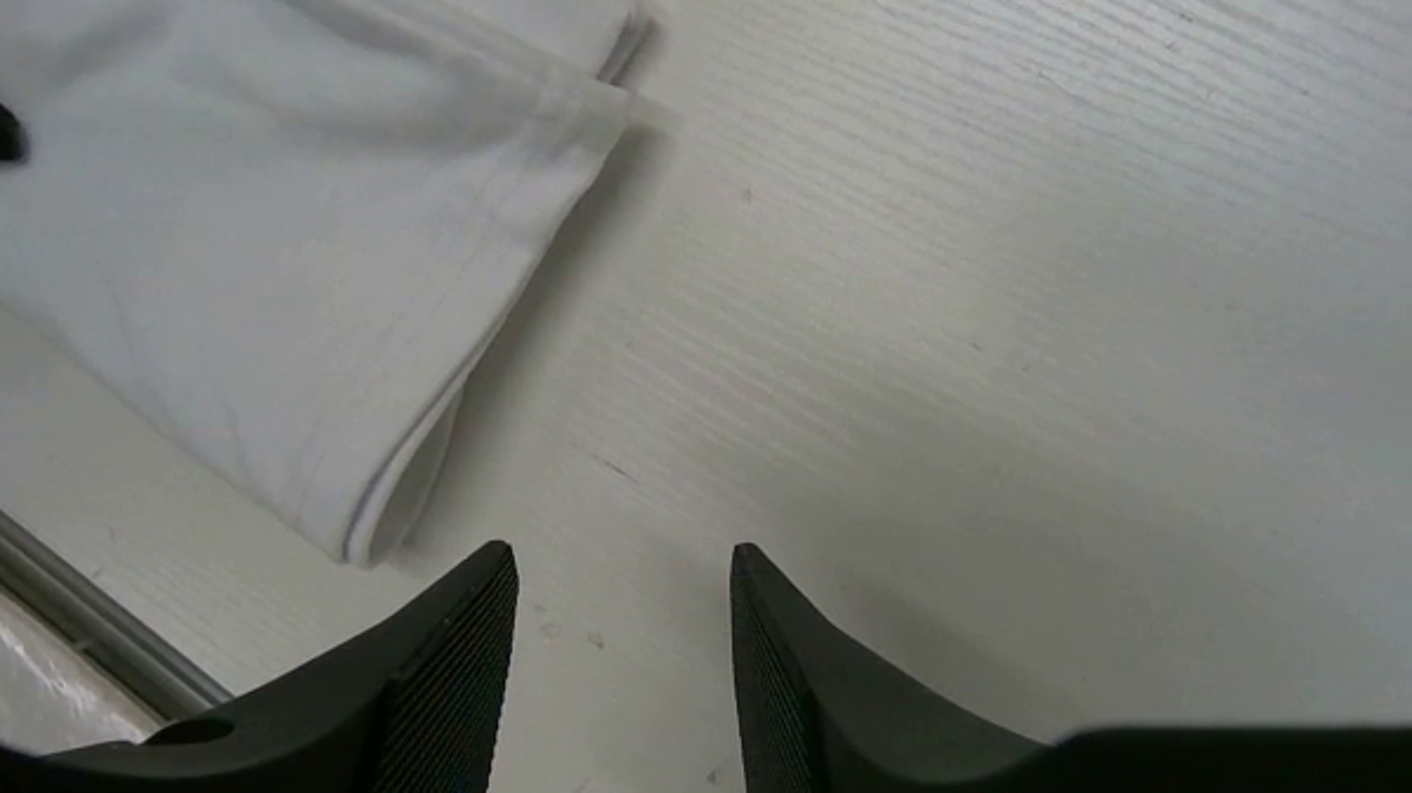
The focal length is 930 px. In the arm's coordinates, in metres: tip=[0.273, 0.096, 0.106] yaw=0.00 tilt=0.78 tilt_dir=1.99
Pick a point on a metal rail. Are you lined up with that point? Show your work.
Metal rail: at (20, 553)
Where the gripper would land if lowered vertically: (774, 459)
Offset right in the picture ≈ -0.305 m
Offset up in the picture ≈ -0.063 m
Picture right, in the arm's axes = (cos(yaw), sin(yaw)) = (cos(0.00), sin(0.00)) = (1.000, 0.000)
Picture up, in the arm's axes = (-sin(yaw), cos(yaw)) = (0.000, 1.000)
Move = offset right · picture right + offset up · picture up = -0.305 · (1.000, 0.000) + (-0.063) · (0.000, 1.000) = (-0.305, -0.063) m
Target = tip + move = (0.273, 0.096) + (-0.305, -0.063) = (-0.032, 0.033) m
Distance to move = √((-0.305)² + (-0.063)²) = 0.311 m
Lined up (within 0.02 m)? 0.311 ≥ 0.02, so no
